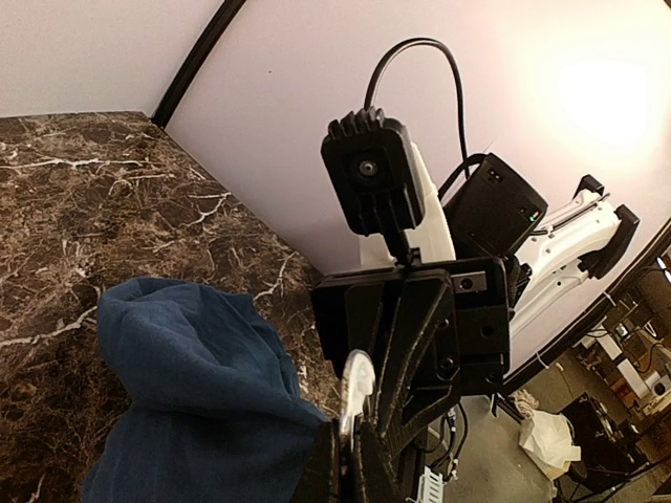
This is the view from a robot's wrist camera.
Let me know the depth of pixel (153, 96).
675 mm
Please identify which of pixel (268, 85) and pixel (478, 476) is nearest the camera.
Pixel (478, 476)
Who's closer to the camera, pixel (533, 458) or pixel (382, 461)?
Pixel (382, 461)
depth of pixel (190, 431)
204 mm
